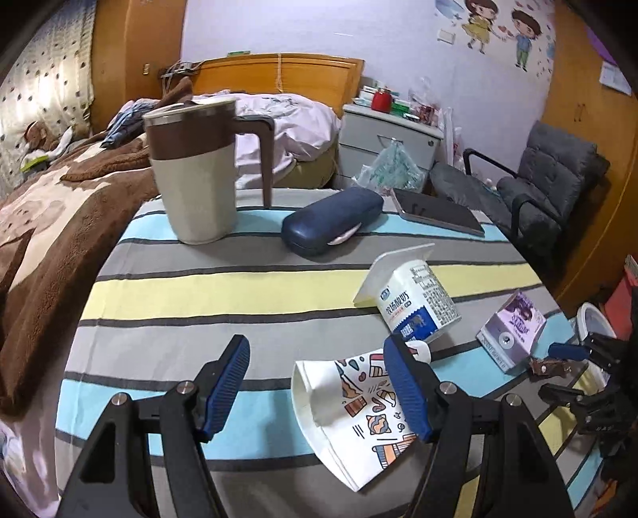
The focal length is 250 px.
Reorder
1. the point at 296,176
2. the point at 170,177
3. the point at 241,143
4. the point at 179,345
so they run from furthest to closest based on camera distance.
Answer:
the point at 296,176
the point at 241,143
the point at 170,177
the point at 179,345

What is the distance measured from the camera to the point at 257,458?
10.5cm

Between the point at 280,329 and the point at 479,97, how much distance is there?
1445 mm

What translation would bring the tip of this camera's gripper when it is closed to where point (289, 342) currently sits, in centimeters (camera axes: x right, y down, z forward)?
(-1.8, 1.2, 3.4)

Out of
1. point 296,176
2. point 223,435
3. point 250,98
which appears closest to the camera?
point 223,435

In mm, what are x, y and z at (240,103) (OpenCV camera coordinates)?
(-319, -726, 817)

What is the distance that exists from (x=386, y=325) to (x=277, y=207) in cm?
18.1

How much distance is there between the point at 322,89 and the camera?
1.00 m

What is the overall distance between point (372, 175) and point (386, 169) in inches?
2.42

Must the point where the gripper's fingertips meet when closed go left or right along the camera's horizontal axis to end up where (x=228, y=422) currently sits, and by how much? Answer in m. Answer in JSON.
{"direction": "left", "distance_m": 0.051}

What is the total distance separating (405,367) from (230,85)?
166.4cm

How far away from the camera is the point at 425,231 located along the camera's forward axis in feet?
0.97

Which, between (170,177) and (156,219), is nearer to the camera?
(170,177)

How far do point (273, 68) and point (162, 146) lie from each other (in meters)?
1.35

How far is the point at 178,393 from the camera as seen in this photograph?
0.226 ft

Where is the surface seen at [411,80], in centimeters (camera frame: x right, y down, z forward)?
(49.3, -100.2, 89.6)

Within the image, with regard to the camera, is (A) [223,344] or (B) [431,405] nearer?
(B) [431,405]

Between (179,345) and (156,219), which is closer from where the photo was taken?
(179,345)

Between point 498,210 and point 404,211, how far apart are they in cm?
53.2

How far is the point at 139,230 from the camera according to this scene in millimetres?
221

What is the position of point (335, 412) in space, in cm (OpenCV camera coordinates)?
(1.1, 7.6, 12.0)

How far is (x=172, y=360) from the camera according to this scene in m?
0.14

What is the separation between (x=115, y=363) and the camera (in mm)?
123

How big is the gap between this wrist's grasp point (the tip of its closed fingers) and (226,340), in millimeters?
67

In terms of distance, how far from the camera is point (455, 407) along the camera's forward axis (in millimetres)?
62

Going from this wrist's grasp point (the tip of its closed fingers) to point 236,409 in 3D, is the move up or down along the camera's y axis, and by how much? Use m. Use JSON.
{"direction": "down", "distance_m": 0.046}

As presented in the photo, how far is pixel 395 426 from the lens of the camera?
0.378ft
